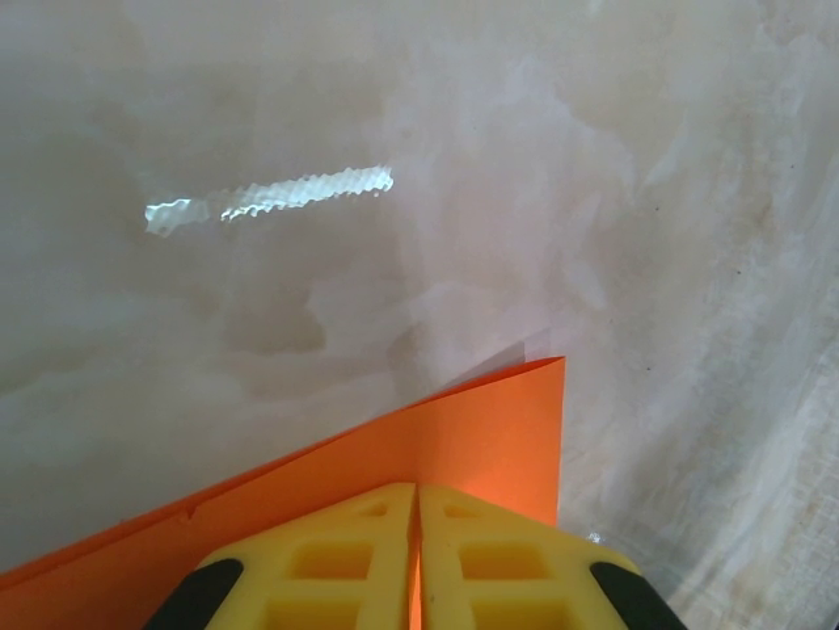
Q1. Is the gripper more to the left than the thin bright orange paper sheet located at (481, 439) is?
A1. yes

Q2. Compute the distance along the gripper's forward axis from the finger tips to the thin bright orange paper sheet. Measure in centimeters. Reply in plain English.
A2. Something like 1.0 centimeters.

